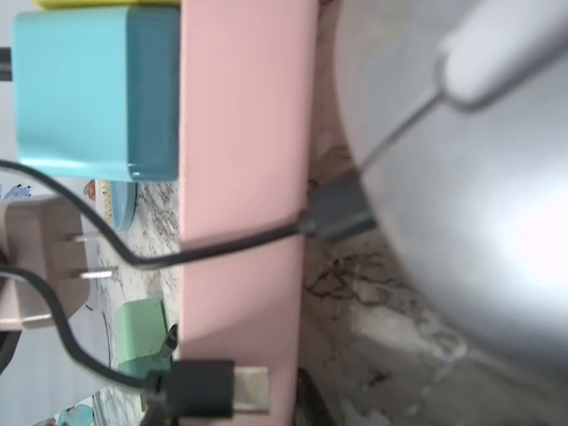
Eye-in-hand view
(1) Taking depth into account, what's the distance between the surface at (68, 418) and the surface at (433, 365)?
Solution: Around 64.9 cm.
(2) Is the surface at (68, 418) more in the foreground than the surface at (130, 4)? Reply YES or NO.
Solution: NO.
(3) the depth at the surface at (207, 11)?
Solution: Around 5.9 cm.
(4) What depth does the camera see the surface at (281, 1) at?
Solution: Around 6.3 cm.
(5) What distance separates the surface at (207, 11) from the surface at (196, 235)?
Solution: Around 3.9 cm.
